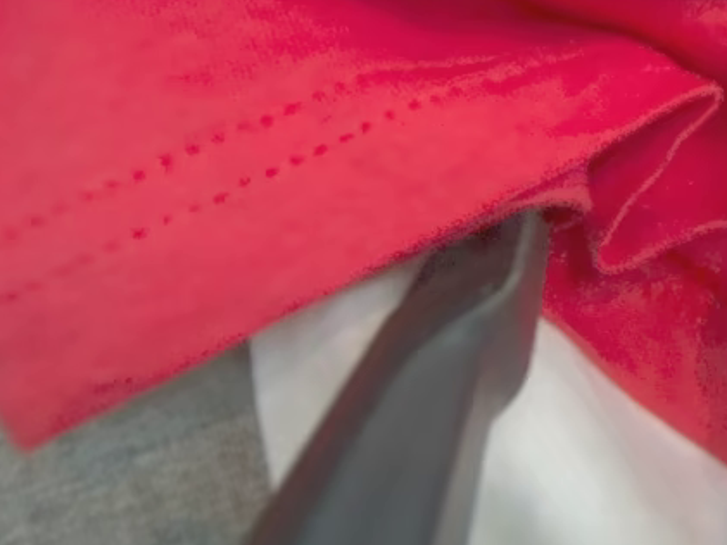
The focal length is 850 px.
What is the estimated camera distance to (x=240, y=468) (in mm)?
108

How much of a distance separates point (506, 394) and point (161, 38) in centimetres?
5.0

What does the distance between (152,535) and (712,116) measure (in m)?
0.078

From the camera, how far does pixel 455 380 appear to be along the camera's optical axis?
7.9cm

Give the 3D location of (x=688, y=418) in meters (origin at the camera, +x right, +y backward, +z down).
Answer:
(0.039, -0.103, 0.019)

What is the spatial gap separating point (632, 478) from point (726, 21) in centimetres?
5.4

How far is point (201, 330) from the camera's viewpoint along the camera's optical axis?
0.090 m

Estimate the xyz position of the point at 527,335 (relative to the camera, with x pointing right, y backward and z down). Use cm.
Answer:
(1.7, -9.0, 0.7)

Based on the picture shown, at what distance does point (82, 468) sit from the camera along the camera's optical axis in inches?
4.24

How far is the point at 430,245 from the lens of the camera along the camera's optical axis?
0.302 ft

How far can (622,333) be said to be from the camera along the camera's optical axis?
10.5cm

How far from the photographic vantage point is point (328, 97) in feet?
0.300

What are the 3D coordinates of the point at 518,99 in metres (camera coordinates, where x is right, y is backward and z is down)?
(0.016, -0.091, -0.019)

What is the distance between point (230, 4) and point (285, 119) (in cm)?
1.4

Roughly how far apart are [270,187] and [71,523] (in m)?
0.043

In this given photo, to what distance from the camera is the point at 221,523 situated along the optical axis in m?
0.107

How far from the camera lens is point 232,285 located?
0.090m
